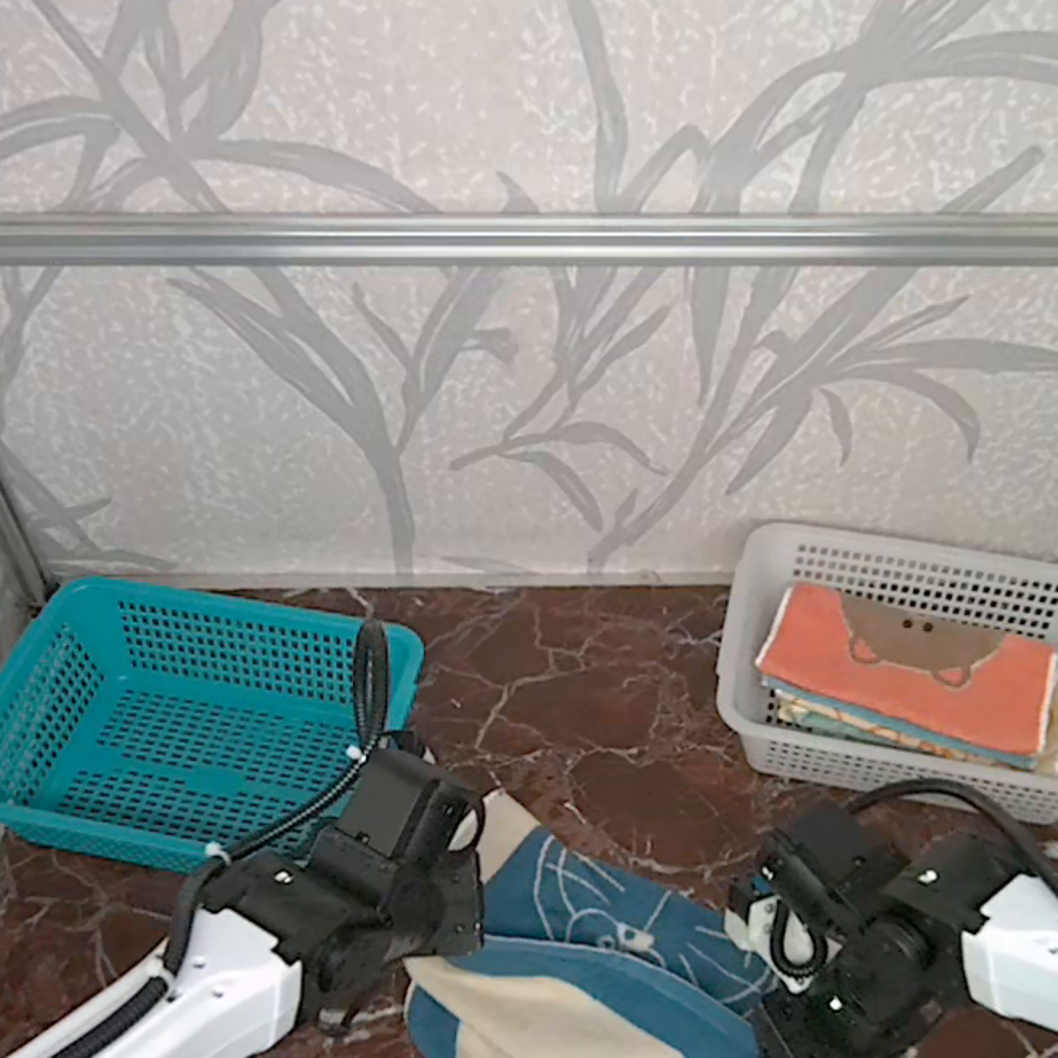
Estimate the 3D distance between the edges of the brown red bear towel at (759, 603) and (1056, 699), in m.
0.279
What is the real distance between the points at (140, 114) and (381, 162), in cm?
18.5
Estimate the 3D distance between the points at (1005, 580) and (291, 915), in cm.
81.0
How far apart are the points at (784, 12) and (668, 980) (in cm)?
72.1
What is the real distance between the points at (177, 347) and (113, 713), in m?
0.351
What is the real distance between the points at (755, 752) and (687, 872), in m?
0.124
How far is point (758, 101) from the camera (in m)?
0.916
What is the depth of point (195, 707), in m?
1.147
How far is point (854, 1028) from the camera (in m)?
0.720
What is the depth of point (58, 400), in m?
1.112
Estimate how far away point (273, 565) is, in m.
1.286
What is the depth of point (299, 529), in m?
1.241
